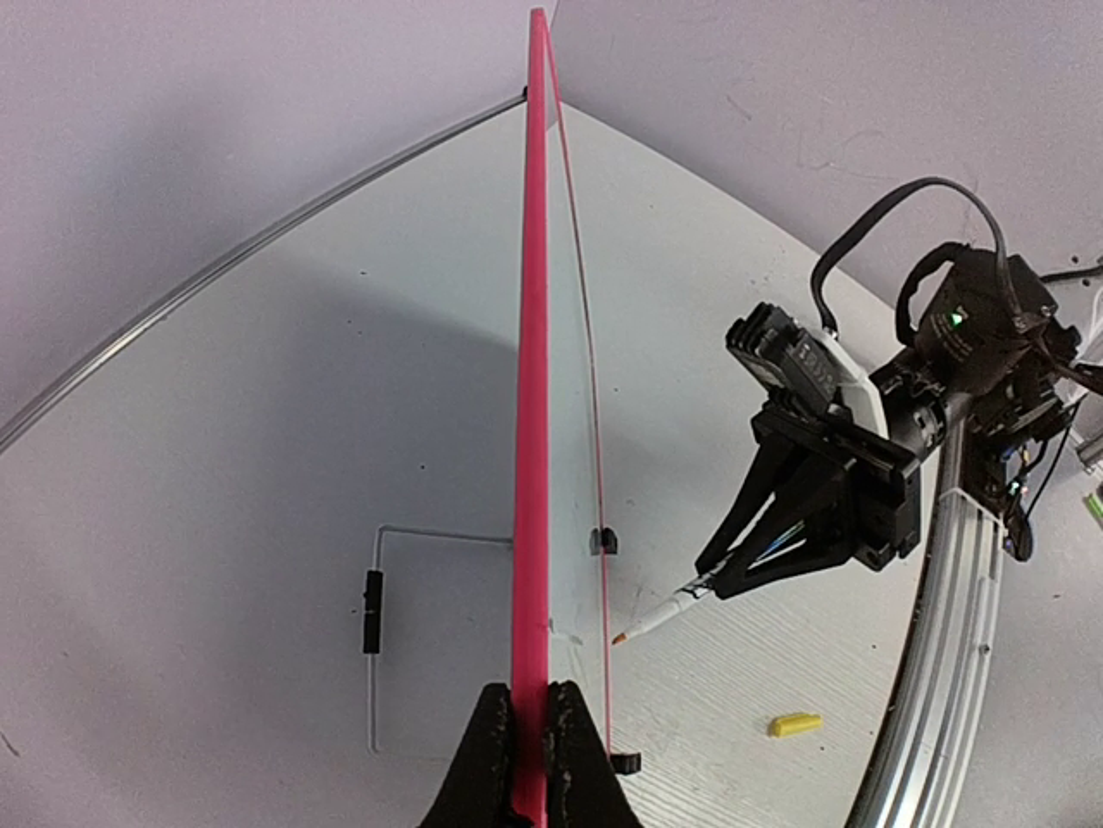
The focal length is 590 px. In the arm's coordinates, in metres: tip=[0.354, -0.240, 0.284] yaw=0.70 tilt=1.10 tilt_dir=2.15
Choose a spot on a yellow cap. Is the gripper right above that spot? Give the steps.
Yellow cap: at (798, 723)
Spot straight below the gripper: (538, 700)
Gap right in the image ≈ 0.262 m
Gap up in the image ≈ 0.010 m (as if seen from straight overhead; perspective puts the point's pixel below the landing spot)
Image right, in the arm's axes = (cos(yaw), sin(yaw)) = (cos(0.70), sin(0.70)) = (0.765, 0.644)
Image up, in the arm's axes = (-sin(yaw), cos(yaw)) = (-0.644, 0.765)
Move = gap right × image right + gap up × image up = 0.262 × (0.765, 0.644) + 0.010 × (-0.644, 0.765) = (0.194, 0.176) m
Target = tip + move = (0.354, -0.240) + (0.194, 0.176) = (0.548, -0.064) m
Distance to move = √(0.194² + 0.176²) = 0.262 m
Lined up (within 0.02 m)? 0.262 ≥ 0.02, so no
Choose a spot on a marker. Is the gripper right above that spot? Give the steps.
Marker: at (686, 595)
Spot straight below the gripper: (538, 700)
Gap right in the image ≈ 0.102 m
Gap up in the image ≈ 0.067 m
Image right, in the arm's axes = (cos(yaw), sin(yaw)) = (cos(0.70), sin(0.70)) = (0.765, 0.644)
Image up, in the arm's axes = (-sin(yaw), cos(yaw)) = (-0.644, 0.765)
Move = gap right × image right + gap up × image up = 0.102 × (0.765, 0.644) + 0.067 × (-0.644, 0.765) = (0.035, 0.117) m
Target = tip + move = (0.354, -0.240) + (0.035, 0.117) = (0.389, -0.123) m
Distance to move = √(0.035² + 0.117²) = 0.122 m
Lined up (within 0.02 m)? 0.122 ≥ 0.02, so no
